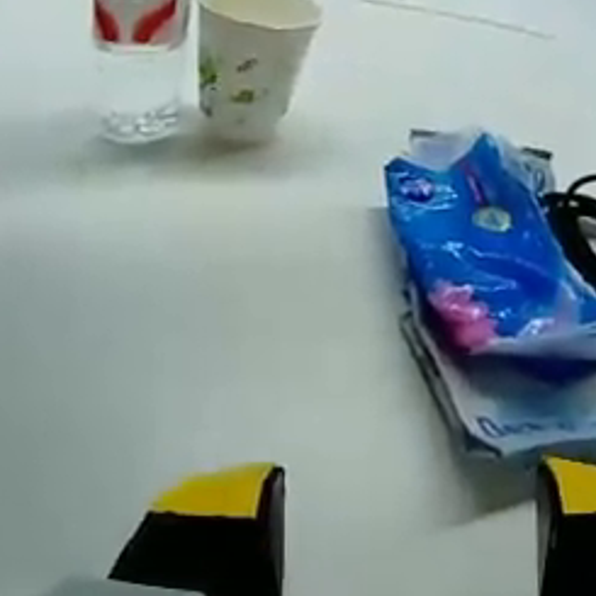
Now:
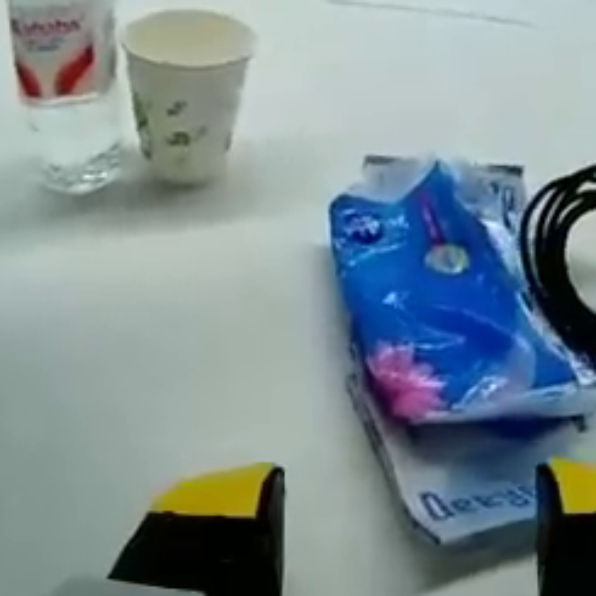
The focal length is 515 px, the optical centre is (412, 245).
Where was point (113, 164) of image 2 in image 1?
[170, 119]
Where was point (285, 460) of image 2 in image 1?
[343, 391]
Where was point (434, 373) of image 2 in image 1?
[490, 310]
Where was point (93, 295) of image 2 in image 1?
[152, 233]
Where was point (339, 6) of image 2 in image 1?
[372, 4]
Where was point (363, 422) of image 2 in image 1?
[417, 358]
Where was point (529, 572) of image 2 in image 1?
hidden
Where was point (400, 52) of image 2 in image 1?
[431, 50]
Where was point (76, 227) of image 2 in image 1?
[133, 173]
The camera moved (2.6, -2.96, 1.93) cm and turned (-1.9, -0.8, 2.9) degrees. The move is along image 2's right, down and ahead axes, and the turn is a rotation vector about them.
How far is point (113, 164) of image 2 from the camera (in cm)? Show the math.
Match in image 1: (170, 119)
Lens distortion: too large to triangulate
Depth ≈ 24.6 cm
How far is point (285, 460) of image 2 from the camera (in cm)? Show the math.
Match in image 1: (343, 391)
Lens distortion: too large to triangulate
Depth ≈ 17.8 cm
